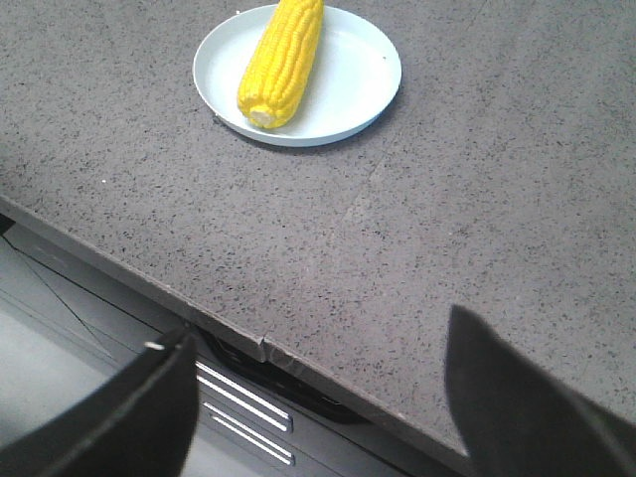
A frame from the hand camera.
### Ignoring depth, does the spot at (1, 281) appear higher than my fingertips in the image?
yes

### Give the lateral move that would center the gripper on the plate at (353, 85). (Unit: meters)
right: 0.029

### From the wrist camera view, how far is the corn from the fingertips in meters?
0.328

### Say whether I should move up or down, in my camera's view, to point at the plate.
up

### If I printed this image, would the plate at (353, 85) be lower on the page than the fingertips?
no

